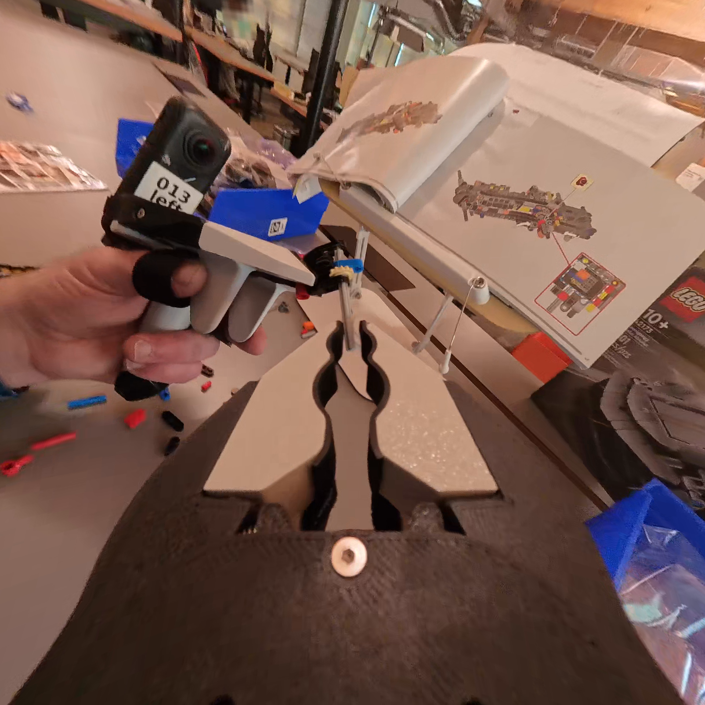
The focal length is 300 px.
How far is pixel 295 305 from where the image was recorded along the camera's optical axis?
1.471 feet

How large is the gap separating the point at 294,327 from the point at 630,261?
36.9 cm

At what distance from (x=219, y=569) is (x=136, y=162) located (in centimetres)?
26.1

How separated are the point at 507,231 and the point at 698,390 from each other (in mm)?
292

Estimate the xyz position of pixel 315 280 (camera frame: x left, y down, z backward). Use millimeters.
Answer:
(19, -37, -152)

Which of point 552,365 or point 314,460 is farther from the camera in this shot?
point 552,365

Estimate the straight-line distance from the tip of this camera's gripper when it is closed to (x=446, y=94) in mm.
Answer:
333

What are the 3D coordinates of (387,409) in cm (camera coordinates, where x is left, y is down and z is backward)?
(-1.0, 1.6, -8.4)

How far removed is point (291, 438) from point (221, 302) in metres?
0.12

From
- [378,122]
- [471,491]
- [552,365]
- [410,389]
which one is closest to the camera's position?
[471,491]

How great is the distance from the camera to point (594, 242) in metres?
0.28

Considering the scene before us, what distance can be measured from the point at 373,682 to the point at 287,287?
6.97 inches

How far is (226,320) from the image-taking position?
0.20 m

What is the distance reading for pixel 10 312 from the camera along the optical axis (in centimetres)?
17.2

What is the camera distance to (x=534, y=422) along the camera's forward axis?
0.47m

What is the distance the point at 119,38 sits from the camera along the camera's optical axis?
1354 mm

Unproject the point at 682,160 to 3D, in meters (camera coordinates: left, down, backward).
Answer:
(-5.220, -3.038, -4.675)

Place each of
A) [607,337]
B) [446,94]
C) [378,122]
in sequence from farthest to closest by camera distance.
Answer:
1. [378,122]
2. [446,94]
3. [607,337]

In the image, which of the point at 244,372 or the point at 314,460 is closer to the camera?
the point at 314,460

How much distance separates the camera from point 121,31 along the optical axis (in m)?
1.31

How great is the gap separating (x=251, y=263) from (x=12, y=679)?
243 millimetres

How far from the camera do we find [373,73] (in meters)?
0.42

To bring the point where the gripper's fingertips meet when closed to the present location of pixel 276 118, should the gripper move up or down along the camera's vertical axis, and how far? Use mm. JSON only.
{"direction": "up", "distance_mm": 3661}

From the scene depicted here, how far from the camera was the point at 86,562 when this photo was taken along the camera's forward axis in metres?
0.19

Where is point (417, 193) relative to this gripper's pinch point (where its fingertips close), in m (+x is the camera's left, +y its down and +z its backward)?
(-0.072, -0.163, -0.178)

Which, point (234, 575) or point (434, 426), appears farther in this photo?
point (434, 426)

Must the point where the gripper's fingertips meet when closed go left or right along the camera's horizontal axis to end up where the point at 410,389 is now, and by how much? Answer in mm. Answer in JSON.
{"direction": "right", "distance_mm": 17}
